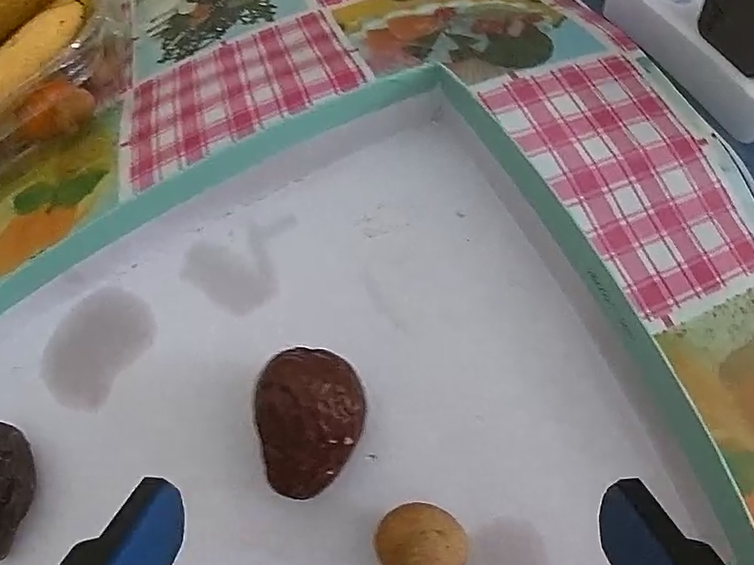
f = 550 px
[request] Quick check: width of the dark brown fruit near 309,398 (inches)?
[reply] 1.2 inches
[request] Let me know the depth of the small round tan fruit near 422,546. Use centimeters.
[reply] 13.7 centimeters
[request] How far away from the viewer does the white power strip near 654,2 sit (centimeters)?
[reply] 21.0 centimeters
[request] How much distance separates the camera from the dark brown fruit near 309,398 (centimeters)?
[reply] 14.7 centimeters
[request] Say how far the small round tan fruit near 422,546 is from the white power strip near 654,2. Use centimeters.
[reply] 26.4 centimeters
